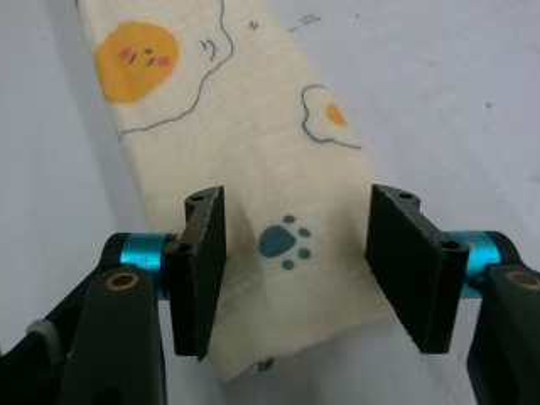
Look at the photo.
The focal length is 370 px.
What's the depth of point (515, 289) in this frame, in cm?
6.3 centimeters

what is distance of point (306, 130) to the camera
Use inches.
4.9 inches

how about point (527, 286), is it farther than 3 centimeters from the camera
Yes

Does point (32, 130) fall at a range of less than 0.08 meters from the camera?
No

